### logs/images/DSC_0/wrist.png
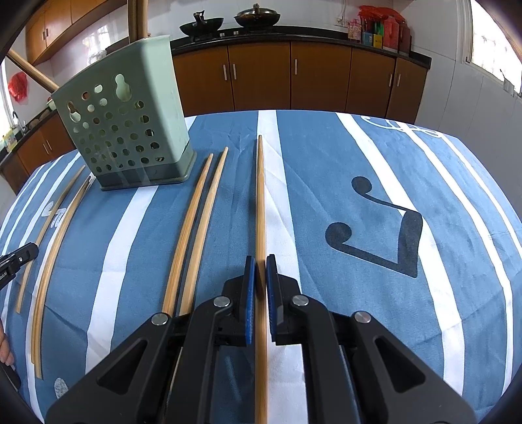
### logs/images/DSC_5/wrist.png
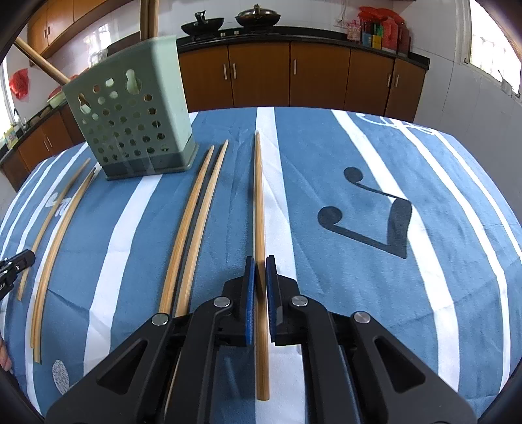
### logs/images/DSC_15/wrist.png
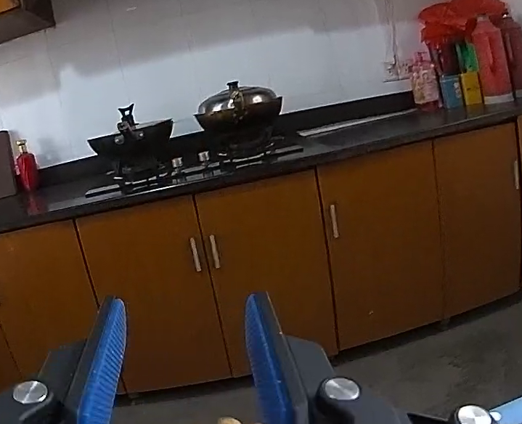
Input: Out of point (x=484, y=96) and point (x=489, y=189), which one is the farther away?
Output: Point (x=484, y=96).
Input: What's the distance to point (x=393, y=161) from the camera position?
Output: 1.391 metres.
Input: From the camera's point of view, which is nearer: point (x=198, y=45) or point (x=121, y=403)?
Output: point (x=121, y=403)
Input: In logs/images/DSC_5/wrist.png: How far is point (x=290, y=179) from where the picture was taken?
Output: Maybe 0.190 metres.
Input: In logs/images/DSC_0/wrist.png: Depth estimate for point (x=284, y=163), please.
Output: The camera is 0.205 metres from point (x=284, y=163).
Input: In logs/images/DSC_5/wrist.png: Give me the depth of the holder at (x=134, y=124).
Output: About 0.157 metres.
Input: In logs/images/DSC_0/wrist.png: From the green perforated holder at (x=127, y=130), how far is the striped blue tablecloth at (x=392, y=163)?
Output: The distance is about 0.290 metres.
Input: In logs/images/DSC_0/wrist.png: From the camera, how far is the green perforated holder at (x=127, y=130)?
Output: The camera is 0.143 metres from the green perforated holder at (x=127, y=130).
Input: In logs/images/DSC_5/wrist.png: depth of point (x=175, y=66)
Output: Somewhere near 0.143 metres.
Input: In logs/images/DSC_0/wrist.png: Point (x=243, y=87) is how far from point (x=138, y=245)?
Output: Around 1.266 metres, point to point.
